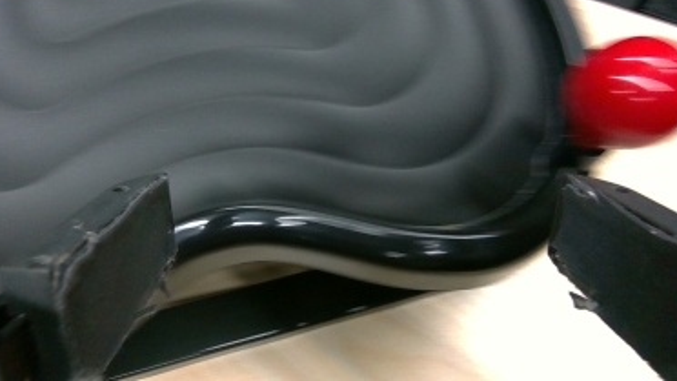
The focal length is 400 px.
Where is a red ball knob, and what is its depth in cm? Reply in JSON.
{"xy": [628, 90], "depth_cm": 10.9}
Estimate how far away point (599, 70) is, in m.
0.114
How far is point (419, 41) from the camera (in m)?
0.176
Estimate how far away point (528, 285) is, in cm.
21.9
